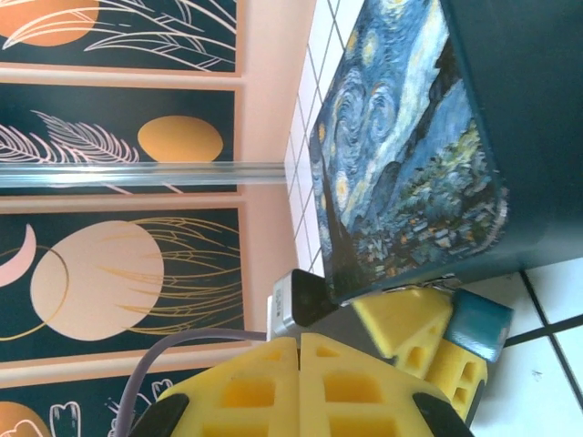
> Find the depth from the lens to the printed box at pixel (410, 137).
13.2 cm
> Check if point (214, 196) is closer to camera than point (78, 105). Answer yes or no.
no
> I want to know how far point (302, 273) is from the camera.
25.5 cm
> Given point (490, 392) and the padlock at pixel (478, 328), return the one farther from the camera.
point (490, 392)
